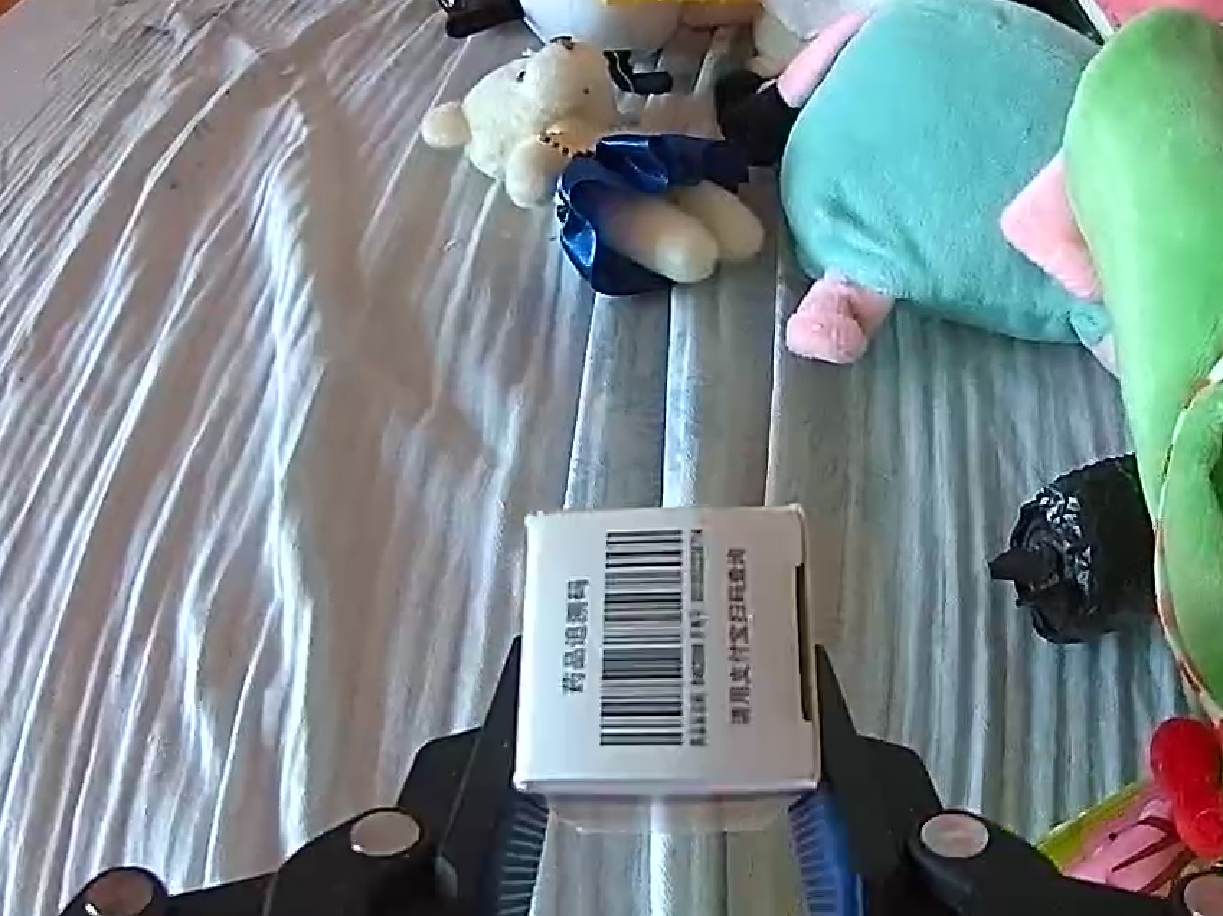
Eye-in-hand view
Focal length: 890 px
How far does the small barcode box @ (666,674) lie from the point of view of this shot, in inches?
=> 3.4
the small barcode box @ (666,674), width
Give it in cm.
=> 2.9
